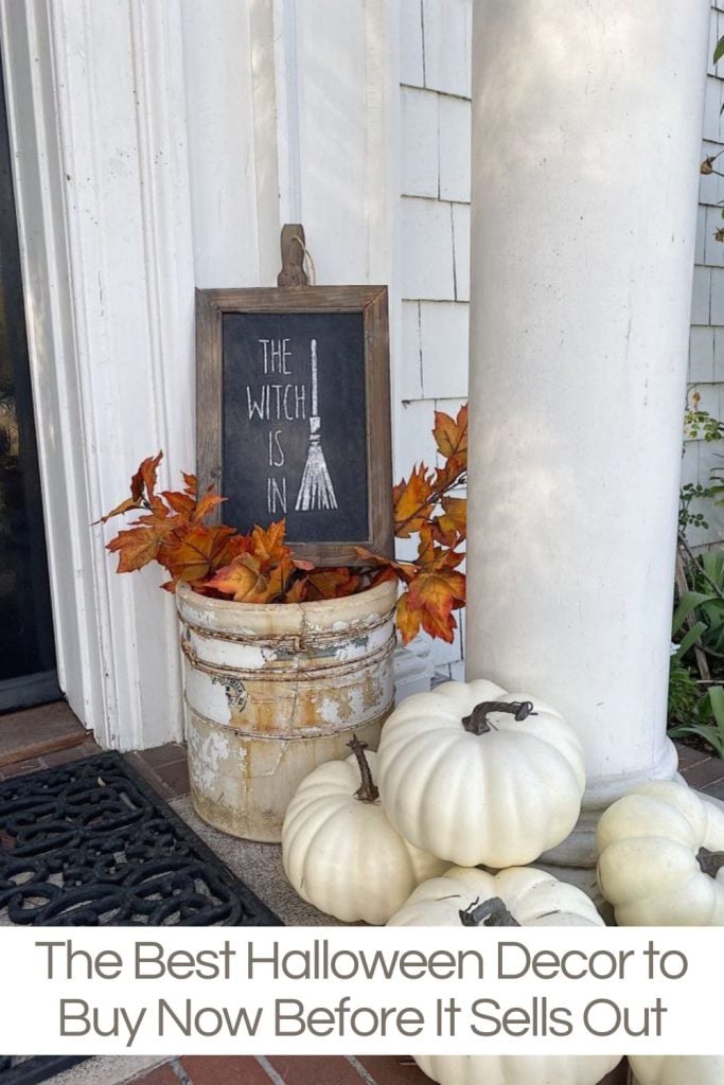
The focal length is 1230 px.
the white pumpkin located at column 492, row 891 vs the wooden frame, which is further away wooden frame
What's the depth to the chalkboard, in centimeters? 189
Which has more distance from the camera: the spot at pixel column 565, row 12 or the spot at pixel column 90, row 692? spot at pixel column 90, row 692
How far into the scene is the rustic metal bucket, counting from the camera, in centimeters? 164
